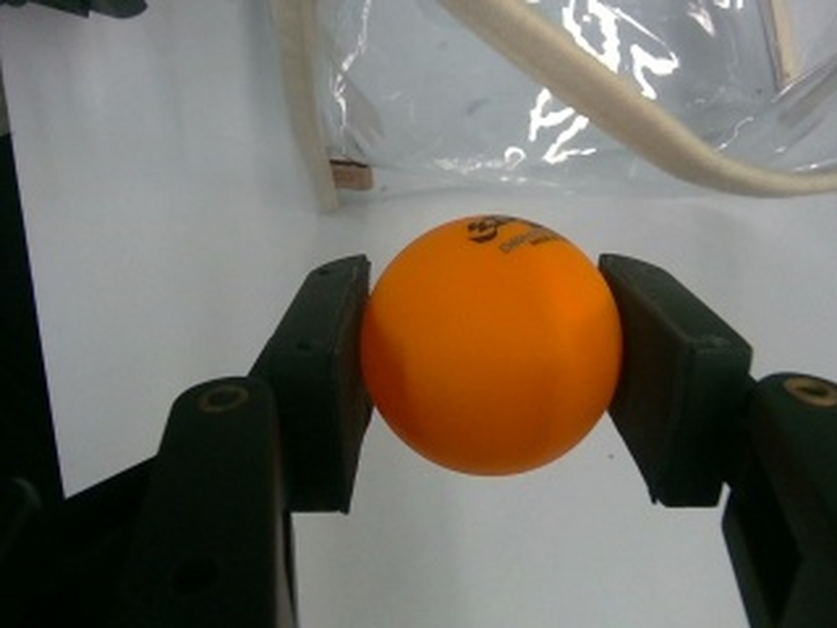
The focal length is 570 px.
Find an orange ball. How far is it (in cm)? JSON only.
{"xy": [493, 331], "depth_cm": 8.6}
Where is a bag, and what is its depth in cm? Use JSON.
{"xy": [744, 98], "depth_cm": 28.9}
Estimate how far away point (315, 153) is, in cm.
22.1
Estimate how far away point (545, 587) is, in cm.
29.8
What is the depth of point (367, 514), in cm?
30.1
